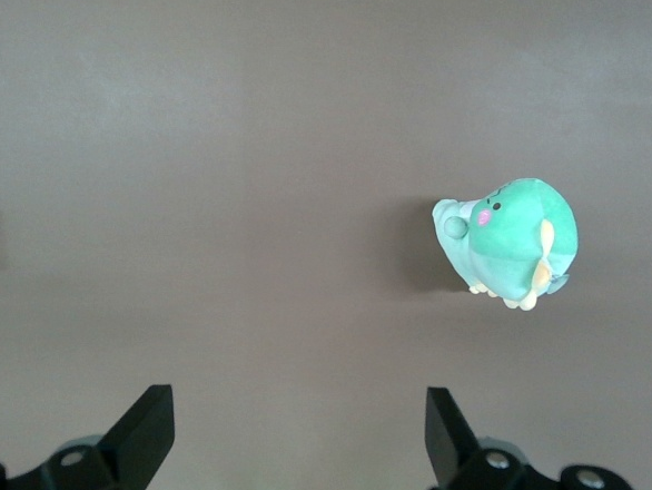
the green dinosaur plush at (507, 243) depth ... 41.1 cm.
range to pixel (606, 271) ... 59.6 cm.
range to pixel (305, 380) ... 62.8 cm.
